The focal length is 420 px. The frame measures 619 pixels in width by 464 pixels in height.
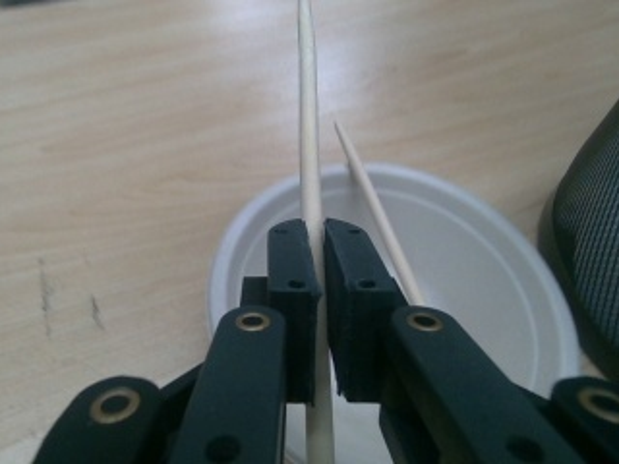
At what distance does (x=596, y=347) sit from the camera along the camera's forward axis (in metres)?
0.205

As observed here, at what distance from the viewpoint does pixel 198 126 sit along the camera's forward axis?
0.883ft

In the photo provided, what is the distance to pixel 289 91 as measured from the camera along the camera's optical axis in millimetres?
302

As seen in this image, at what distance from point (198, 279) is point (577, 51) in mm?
383

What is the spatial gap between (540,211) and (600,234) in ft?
0.199

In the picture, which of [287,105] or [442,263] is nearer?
[442,263]

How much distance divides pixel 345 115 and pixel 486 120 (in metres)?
0.102

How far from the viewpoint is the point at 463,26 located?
39.0cm

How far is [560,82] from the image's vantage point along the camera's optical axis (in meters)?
0.351

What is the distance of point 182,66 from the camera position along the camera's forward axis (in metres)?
0.306

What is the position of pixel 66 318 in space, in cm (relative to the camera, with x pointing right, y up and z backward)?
(-11.2, -4.0, -18.4)

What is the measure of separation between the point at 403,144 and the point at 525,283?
0.128 m

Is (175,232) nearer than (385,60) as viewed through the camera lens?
Yes

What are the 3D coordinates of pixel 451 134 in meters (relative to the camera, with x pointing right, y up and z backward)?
(0.096, 0.066, -0.294)

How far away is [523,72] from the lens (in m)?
0.353

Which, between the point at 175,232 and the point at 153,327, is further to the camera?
the point at 175,232

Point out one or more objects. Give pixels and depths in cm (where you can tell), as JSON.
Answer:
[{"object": "chopstick", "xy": [306, 116]}, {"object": "white bowl", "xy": [478, 252], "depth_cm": 19.9}]

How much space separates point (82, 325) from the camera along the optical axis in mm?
183
